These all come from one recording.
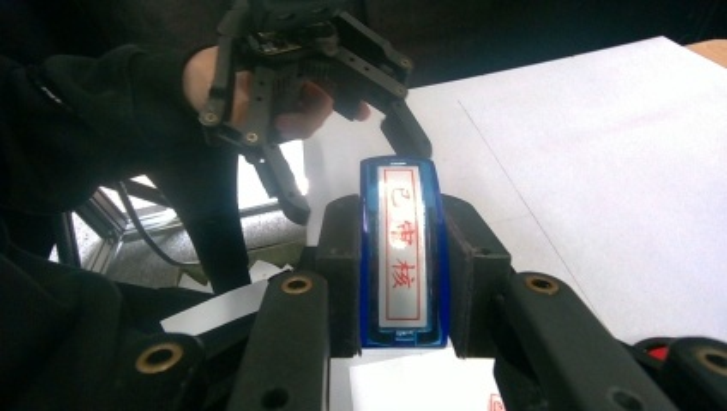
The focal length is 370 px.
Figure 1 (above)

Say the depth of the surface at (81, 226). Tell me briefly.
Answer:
Around 1290 mm.
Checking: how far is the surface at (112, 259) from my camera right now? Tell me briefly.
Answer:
1313 mm.
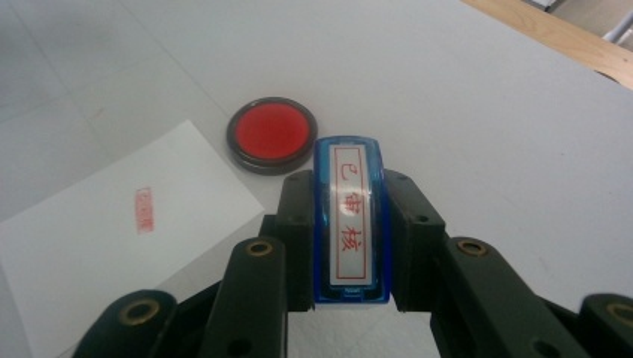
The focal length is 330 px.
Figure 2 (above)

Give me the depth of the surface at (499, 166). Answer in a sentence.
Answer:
The surface at (499, 166) sits about 248 mm away.
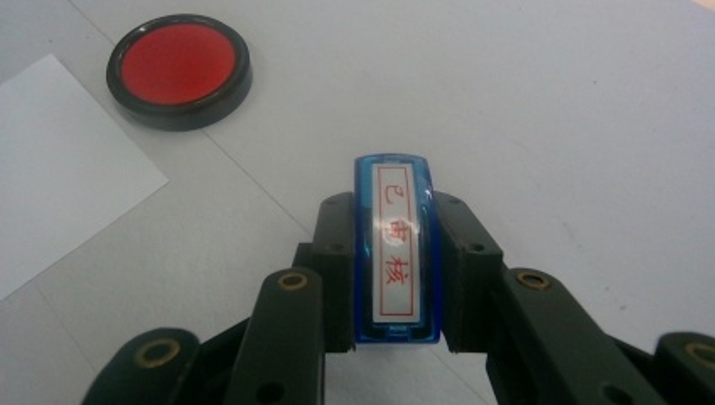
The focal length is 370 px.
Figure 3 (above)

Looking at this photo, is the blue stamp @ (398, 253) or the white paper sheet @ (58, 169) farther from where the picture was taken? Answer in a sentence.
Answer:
It's the white paper sheet.
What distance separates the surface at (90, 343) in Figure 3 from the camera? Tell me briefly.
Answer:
About 138 mm.
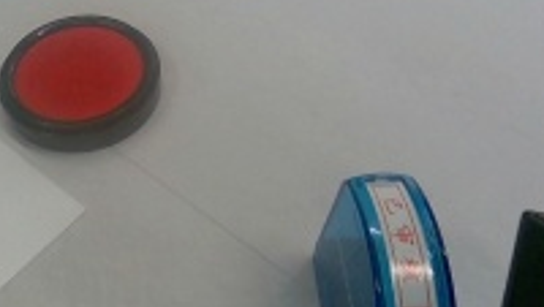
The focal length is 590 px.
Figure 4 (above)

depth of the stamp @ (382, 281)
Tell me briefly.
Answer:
Roughly 151 mm.
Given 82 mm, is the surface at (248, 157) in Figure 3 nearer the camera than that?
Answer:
No.
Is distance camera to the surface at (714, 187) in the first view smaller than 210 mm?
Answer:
No.
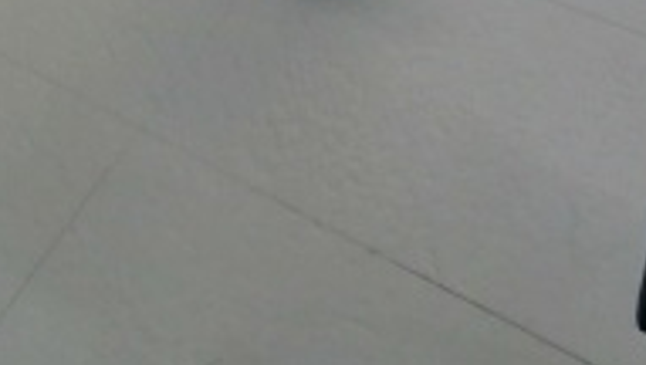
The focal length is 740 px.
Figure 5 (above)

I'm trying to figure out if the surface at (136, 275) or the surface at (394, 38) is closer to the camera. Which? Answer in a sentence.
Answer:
I'd say the surface at (136, 275).
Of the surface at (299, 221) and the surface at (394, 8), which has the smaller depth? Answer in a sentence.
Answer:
The closer one is the surface at (299, 221).
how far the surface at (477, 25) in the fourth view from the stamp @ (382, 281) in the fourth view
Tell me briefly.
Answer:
Somewhere around 179 mm.
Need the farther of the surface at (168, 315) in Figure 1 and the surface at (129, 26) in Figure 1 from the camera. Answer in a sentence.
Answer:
The surface at (129, 26) in Figure 1 is further.
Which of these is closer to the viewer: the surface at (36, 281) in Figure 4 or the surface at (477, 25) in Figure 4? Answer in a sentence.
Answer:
That would be the surface at (36, 281) in Figure 4.
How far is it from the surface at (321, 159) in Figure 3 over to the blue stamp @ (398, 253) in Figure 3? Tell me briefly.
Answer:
roughly 103 mm
